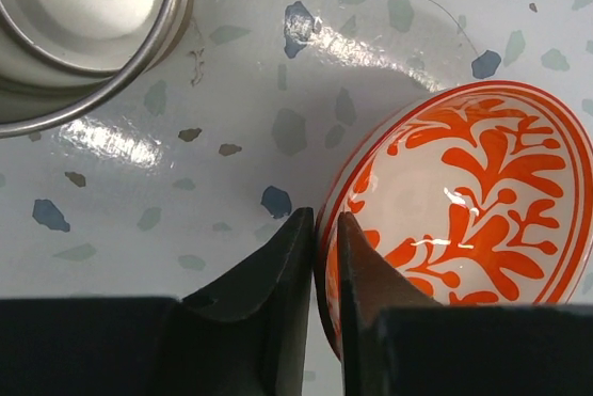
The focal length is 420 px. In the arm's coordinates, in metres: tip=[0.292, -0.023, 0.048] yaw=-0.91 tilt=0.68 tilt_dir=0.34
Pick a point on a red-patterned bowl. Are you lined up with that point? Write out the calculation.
Red-patterned bowl: pixel (473, 188)
Spot straight below the gripper: (307, 190)
Error right in the image ~ 0.071 m
Error up in the image ~ 0.002 m
Image right, in the arm's axes = (cos(yaw), sin(yaw)) = (cos(-0.91), sin(-0.91)) = (0.614, -0.790)
Image up, in the arm's axes = (-sin(yaw), cos(yaw)) = (0.790, 0.614)
Move = error right * image right + error up * image up = 0.071 * (0.614, -0.790) + 0.002 * (0.790, 0.614) = (0.045, -0.055) m
Target = tip + move = (0.292, -0.023) + (0.045, -0.055) = (0.337, -0.078) m
Distance to move = sqrt(0.045**2 + (-0.055)**2) = 0.071 m
Lined up (within 0.02 m)? 0.071 >= 0.02, so no
